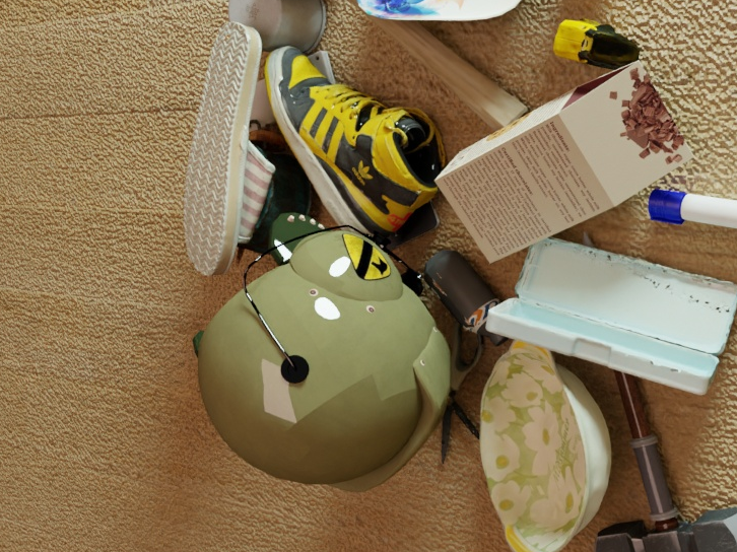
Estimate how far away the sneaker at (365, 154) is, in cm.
94.7
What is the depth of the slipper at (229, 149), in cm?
97.8
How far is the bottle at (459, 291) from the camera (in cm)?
93.5
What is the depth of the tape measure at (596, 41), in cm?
81.9
